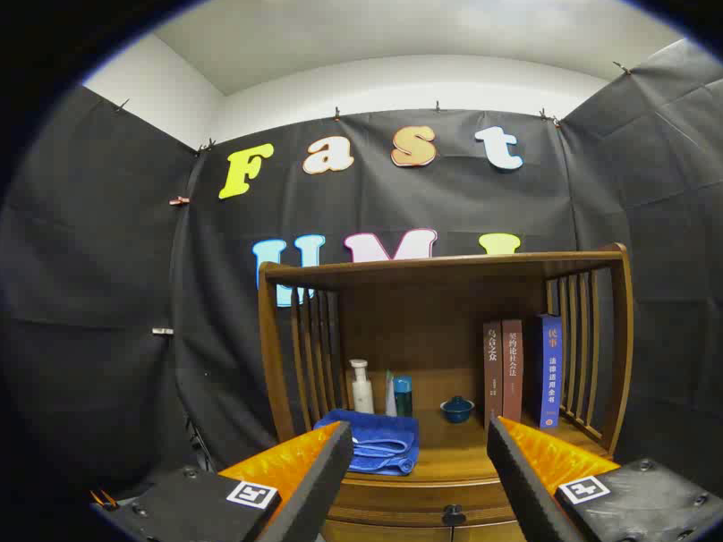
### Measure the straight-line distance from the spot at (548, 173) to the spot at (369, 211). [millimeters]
820 mm

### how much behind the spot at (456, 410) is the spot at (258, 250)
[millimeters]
655 mm

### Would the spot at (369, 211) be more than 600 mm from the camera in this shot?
yes

